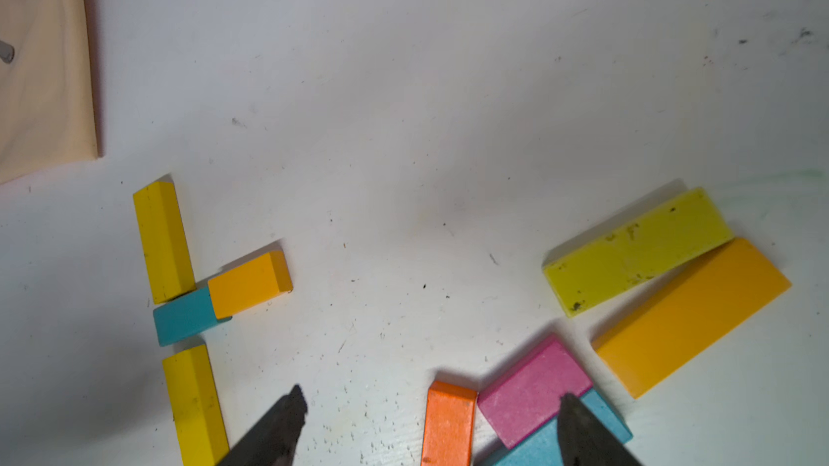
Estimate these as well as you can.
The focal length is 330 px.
Query: camera to the spare block seen at (687,319) distance pls
Tell me briefly.
Result: 170 mm or so.
Query: Does the end effector need a leftward or rightward shift to align with the spare block seen at (687,319)? Tell me briefly.
Result: The spare block seen at (687,319)? right.
